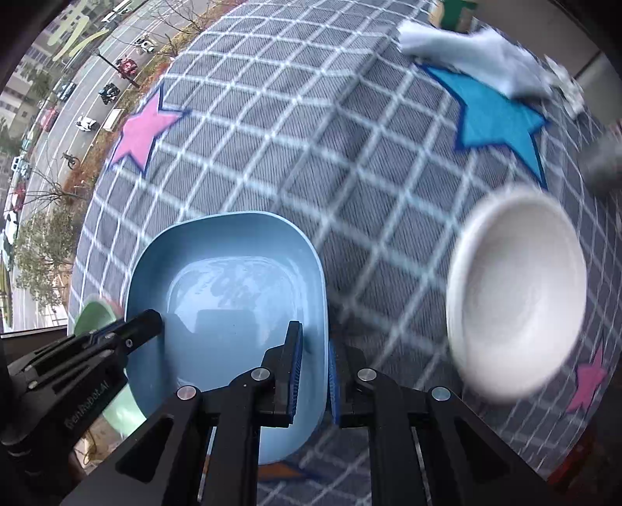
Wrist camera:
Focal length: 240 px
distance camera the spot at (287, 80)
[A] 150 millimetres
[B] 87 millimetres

[A] 150 millimetres

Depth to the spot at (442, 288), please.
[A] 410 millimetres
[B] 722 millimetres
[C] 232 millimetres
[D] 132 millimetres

[D] 132 millimetres

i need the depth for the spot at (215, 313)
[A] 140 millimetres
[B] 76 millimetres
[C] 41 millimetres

[A] 140 millimetres

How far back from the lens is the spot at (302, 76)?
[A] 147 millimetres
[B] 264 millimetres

[A] 147 millimetres

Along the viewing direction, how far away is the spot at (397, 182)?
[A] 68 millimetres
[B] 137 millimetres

[B] 137 millimetres

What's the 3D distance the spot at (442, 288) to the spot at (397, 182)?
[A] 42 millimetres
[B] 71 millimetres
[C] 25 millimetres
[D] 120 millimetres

[B] 71 millimetres

